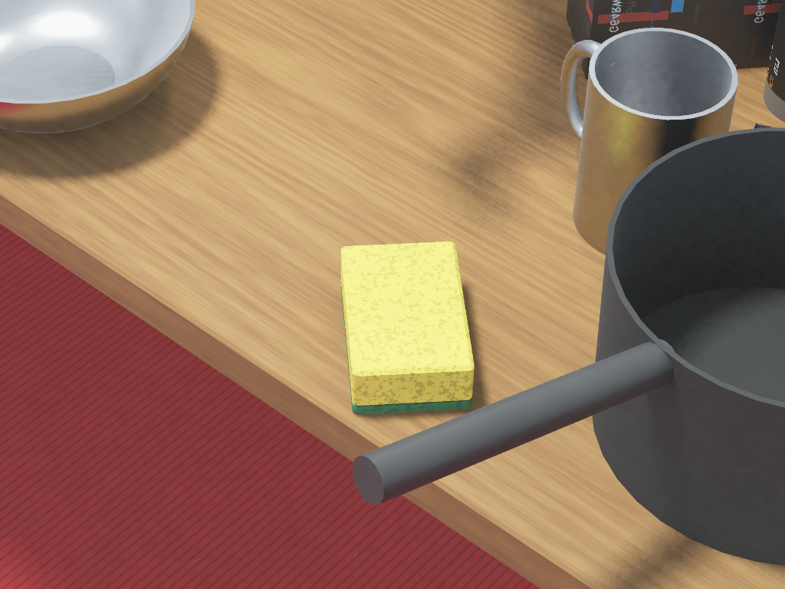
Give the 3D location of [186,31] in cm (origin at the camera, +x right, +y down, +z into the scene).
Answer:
(-12.3, -15.7, 111.8)

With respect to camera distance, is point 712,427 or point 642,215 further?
point 642,215

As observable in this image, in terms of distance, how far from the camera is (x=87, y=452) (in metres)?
1.784

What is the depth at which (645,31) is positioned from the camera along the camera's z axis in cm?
104.6

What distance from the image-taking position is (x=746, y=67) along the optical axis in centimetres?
119.5

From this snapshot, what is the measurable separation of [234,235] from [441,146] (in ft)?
0.477

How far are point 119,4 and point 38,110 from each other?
0.151 m

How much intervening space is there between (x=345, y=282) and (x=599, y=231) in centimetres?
15.6

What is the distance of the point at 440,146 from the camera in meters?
1.138

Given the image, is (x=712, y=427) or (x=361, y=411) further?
(x=361, y=411)

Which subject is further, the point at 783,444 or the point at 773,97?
the point at 773,97

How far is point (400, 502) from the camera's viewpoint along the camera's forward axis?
1.747 metres

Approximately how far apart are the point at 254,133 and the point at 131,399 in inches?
29.04

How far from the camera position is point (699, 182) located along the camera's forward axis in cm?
98.5

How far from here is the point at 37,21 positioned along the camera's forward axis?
3.945ft

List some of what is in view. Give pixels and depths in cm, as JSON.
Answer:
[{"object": "mug", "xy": [632, 136], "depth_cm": 100.5}]

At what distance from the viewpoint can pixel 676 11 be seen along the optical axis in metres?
1.157

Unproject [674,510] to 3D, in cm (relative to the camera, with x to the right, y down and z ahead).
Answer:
(13.9, 10.6, 92.3)
